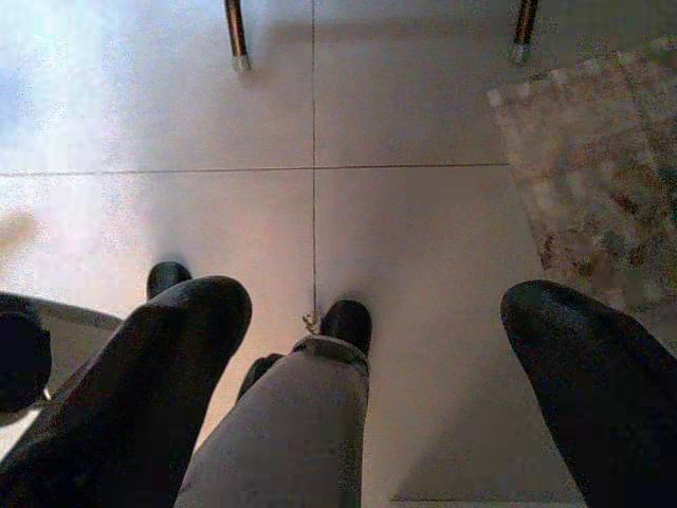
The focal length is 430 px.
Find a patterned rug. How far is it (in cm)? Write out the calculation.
Position in the image: (588, 129)
Opposite edges: (581, 63), (654, 307)
Apparent size = √((654 − 581)² + (307 − 63)²) = 255 px
Actual size ≈ 36.8 cm
Distance = focal length × actual size ÷ apparent size = 430 × 36.8 ÷ 255 = 62.1 cm
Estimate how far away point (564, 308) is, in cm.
8.1
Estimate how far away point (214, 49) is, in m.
0.631
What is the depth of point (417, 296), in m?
0.608
